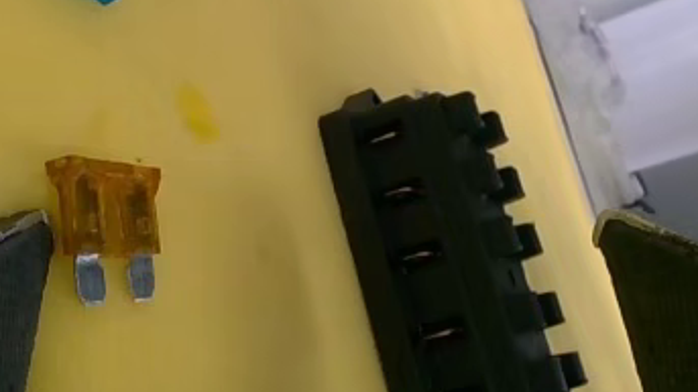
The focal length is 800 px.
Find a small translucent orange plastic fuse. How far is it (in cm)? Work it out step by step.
Position in the image: (104, 196)
Edges: (103, 161), (103, 301)
Size in the image = 301 − 161 = 140 px
Real size ≈ 2.0 cm
Distance from the camera = focal length × real size / size in the image = 800 × 2.0 / 140 = 11.4 cm
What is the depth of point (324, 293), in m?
0.163
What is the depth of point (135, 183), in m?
0.115
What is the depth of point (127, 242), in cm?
10.9
